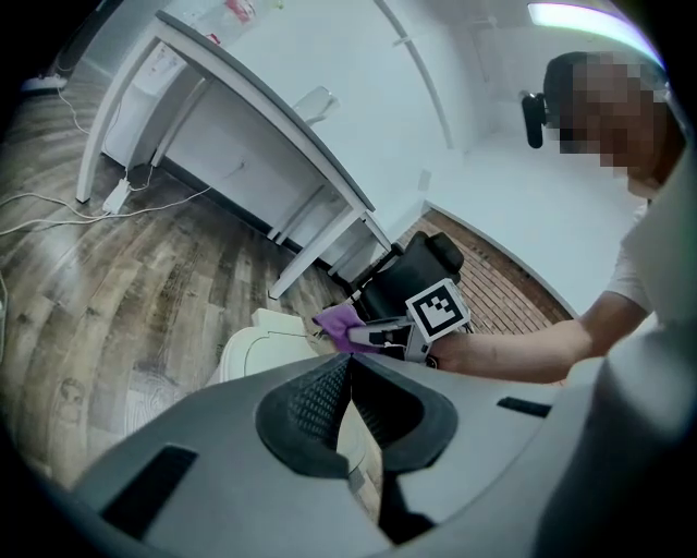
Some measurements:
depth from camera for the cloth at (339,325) approximately 11.4 inches
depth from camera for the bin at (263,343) approximately 8.5 inches
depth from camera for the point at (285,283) approximately 34.5 inches
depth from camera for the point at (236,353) approximately 7.1 inches
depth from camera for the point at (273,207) approximately 49.5 inches
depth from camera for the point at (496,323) approximately 38.3 inches
